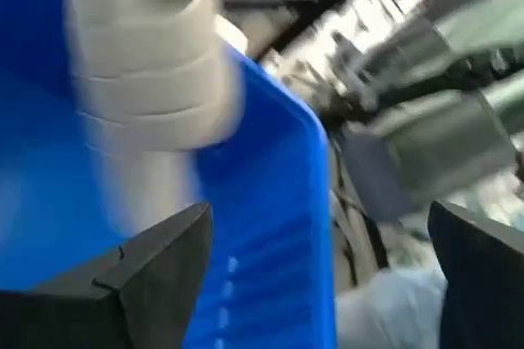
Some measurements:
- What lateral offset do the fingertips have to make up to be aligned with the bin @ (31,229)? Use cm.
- Left 27.5 centimeters
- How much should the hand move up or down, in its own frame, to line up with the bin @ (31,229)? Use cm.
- Down 12.7 centimeters
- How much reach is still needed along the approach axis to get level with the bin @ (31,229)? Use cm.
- Approx. 20.0 centimeters
